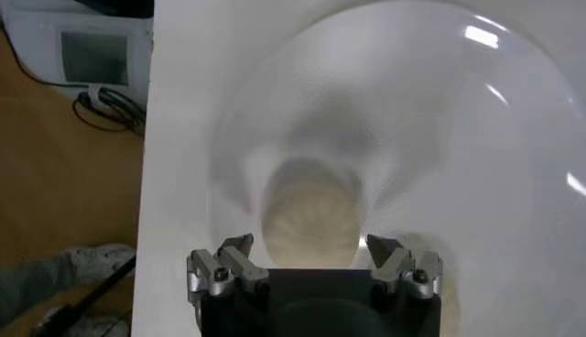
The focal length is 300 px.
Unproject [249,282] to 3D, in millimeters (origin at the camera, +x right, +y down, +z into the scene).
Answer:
(-23, 53, 146)

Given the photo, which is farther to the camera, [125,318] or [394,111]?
[125,318]

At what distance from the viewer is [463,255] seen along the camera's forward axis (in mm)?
260

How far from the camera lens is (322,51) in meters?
0.238

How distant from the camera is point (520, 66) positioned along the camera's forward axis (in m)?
0.232

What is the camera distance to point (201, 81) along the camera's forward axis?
0.263 metres

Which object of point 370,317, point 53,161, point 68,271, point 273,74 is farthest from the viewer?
point 53,161

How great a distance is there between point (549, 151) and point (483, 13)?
0.415ft

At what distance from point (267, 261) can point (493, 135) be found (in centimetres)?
21.6

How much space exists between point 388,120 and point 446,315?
0.524 feet

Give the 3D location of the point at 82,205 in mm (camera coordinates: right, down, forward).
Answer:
(-729, 114, 1028)

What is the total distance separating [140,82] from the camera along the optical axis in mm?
785

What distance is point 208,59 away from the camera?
262 mm

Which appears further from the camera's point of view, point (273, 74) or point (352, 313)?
point (273, 74)

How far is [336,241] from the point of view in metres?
0.215

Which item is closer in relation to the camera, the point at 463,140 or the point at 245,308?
the point at 245,308

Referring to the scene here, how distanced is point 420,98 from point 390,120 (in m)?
0.030

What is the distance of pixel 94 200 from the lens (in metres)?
1.025

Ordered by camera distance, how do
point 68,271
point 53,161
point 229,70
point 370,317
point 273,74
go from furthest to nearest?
1. point 53,161
2. point 68,271
3. point 229,70
4. point 273,74
5. point 370,317

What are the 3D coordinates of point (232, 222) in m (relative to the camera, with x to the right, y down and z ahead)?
(-0.053, 0.042, 0.253)

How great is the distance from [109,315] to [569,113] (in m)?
1.287

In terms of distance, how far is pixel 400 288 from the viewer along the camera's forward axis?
15.3 centimetres

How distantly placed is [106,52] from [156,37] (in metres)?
0.649
